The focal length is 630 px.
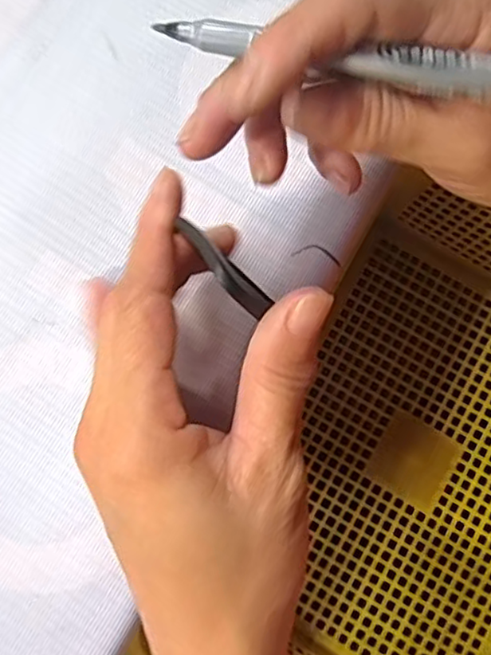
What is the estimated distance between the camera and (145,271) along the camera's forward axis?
0.586 ft

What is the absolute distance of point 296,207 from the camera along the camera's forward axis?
0.251 meters

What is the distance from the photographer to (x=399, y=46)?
161 mm

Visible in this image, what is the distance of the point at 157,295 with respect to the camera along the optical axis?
17.8 cm

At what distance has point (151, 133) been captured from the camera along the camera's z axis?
0.832ft

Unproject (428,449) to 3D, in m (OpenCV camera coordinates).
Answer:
(0.111, 0.073, 0.414)

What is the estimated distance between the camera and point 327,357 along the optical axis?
1.348 ft

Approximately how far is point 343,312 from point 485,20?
261 millimetres

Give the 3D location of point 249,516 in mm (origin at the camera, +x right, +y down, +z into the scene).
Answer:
(0, 49, 176)

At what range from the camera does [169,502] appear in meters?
0.172

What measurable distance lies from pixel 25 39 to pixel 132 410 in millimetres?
181

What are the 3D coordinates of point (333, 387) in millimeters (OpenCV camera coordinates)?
(54, 35, 411)

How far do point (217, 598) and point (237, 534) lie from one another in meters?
0.017

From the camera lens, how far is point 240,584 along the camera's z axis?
17.7 cm

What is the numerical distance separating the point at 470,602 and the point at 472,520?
0.153 ft

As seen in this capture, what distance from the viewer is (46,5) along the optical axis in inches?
10.15

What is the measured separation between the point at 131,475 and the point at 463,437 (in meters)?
0.298

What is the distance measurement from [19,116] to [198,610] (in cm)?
19.6
